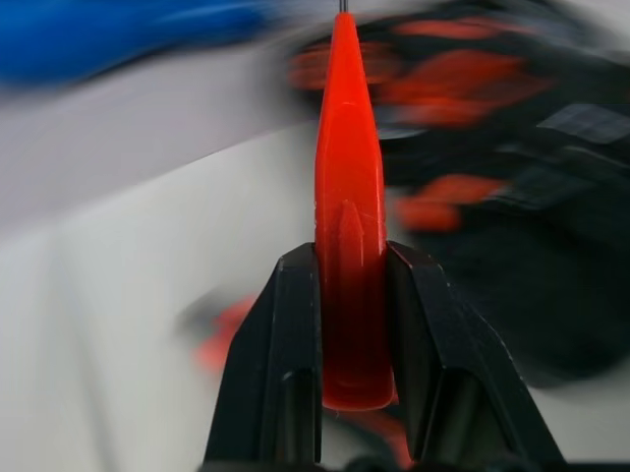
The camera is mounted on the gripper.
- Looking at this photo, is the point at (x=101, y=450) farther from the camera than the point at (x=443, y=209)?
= Nope
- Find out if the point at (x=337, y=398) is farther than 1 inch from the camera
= Yep
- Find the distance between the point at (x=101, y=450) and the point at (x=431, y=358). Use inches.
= 6.6
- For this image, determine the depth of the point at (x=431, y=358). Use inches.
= 2.4
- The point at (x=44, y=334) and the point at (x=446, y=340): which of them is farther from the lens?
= point at (x=44, y=334)
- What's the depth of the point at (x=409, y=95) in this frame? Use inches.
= 10.4
